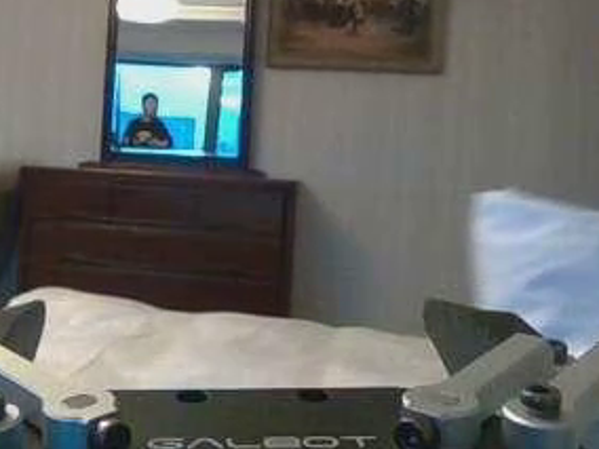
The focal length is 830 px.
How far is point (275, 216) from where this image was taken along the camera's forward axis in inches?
132.24

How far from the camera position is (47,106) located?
3817 mm

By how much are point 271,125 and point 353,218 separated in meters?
0.560

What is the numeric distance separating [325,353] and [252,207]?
179.9 cm

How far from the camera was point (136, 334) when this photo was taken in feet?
5.190

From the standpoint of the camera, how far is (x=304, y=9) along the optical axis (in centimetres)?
376.2

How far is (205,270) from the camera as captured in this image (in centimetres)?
337.3

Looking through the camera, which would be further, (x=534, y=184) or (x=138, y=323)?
(x=534, y=184)

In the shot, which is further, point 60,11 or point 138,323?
point 60,11

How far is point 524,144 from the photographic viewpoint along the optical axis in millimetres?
3801

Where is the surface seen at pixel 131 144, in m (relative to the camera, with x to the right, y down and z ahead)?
(-0.781, -0.372, 3.793)

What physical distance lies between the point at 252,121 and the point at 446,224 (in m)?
0.980

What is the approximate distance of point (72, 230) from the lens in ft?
11.067

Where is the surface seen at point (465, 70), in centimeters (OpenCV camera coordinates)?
(73.1, -69.4, 378.0)

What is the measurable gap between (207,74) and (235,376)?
259.1 cm

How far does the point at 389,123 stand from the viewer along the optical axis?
3.804 m

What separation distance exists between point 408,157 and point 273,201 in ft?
2.548

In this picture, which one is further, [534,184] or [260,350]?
[534,184]

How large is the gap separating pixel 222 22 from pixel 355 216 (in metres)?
1.071

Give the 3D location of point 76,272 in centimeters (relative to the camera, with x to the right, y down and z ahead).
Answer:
(-91.8, 20.0, 338.5)

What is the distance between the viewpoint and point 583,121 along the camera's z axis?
378.9cm
